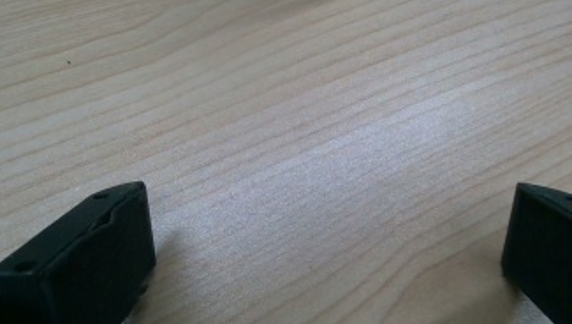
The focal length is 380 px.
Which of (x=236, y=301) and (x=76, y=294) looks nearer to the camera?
(x=76, y=294)

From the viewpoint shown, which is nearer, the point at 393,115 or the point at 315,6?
the point at 393,115

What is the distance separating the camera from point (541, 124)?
0.386 ft

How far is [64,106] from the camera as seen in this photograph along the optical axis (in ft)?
0.396

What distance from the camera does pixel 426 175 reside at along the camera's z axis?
0.109m

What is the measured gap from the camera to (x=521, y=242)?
0.265ft

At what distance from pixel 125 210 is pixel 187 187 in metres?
0.033

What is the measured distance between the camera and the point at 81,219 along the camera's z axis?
0.068m

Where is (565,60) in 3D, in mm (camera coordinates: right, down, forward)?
(96, -35, 130)

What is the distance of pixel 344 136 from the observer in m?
0.115

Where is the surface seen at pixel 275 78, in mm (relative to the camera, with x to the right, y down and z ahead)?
(-3, -27, 126)

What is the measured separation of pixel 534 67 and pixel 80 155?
0.149 m

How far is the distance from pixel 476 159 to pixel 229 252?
0.076 metres

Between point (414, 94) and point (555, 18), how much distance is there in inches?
2.66

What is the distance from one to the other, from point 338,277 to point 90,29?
120mm

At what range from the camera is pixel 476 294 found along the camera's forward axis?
3.66 inches

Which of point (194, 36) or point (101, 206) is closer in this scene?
point (101, 206)

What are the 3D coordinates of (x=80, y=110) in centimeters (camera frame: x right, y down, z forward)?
(-6.5, -1.6, 12.0)

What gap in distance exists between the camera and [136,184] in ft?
0.272

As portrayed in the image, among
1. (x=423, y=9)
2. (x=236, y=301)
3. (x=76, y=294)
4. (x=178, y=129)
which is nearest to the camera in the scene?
(x=76, y=294)

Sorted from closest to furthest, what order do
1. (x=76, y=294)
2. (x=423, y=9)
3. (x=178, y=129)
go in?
(x=76, y=294) < (x=178, y=129) < (x=423, y=9)

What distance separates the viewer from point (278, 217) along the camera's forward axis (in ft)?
0.337

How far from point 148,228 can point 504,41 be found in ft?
0.432
